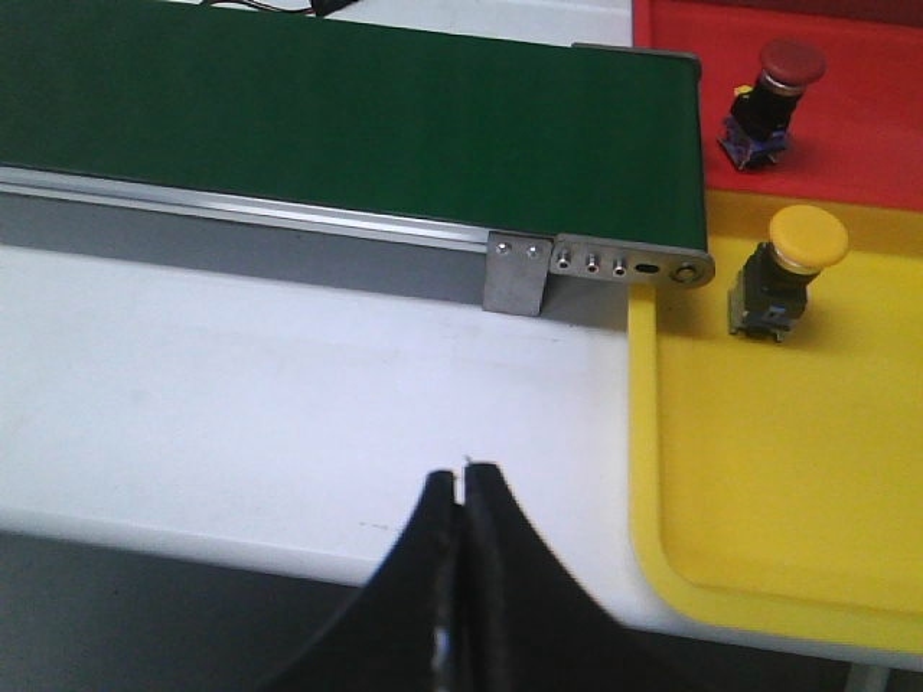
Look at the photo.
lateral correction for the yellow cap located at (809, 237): right
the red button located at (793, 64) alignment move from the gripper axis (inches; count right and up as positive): 8, 3
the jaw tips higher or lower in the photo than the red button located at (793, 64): lower
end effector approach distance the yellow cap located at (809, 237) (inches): 10
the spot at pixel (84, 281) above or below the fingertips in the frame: above
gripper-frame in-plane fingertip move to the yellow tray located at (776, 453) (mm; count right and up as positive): 158, -116
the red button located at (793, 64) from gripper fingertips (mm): 403
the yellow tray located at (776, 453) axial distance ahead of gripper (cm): 22
